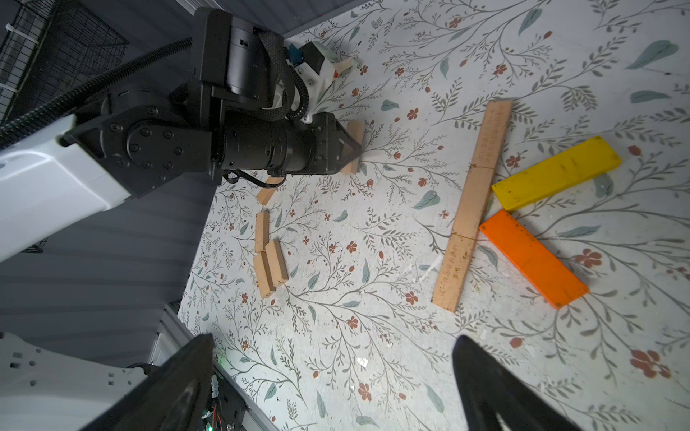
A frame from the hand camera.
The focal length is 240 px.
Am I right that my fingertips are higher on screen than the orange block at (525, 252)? No.
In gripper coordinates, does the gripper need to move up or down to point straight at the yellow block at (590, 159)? Go up.
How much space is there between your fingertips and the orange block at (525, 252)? About 22.5 centimetres from the orange block at (525, 252).
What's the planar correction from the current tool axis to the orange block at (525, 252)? Move 18.0 centimetres right and 4.6 centimetres down.
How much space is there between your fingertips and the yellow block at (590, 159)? About 27.7 centimetres from the yellow block at (590, 159).
